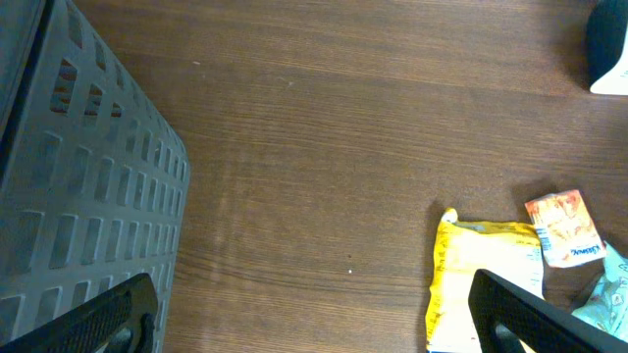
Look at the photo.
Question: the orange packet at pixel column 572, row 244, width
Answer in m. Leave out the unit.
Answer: 0.058

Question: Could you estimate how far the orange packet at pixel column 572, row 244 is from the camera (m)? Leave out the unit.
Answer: 0.340

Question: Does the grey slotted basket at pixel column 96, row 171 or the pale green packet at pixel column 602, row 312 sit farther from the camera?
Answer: pale green packet

